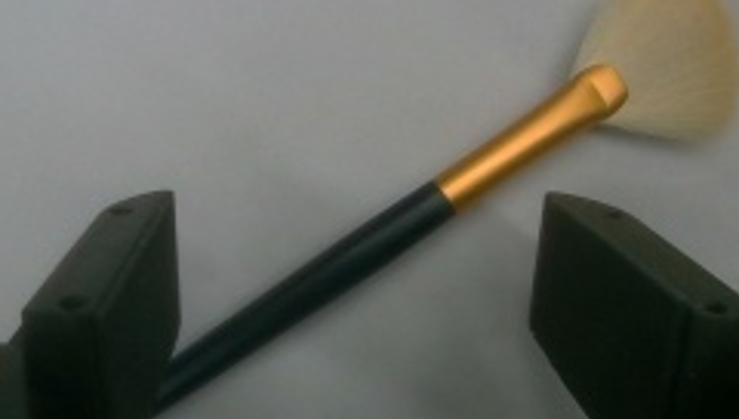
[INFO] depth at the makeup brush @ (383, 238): 11.7 centimetres.
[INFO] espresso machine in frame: NO.
